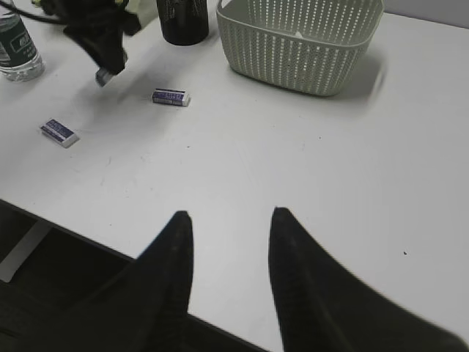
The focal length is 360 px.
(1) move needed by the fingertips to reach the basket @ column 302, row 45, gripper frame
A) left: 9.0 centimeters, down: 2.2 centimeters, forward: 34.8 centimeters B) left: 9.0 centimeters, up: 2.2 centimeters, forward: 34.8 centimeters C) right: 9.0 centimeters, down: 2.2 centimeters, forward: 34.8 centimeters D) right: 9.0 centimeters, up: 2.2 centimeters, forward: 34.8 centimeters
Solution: D
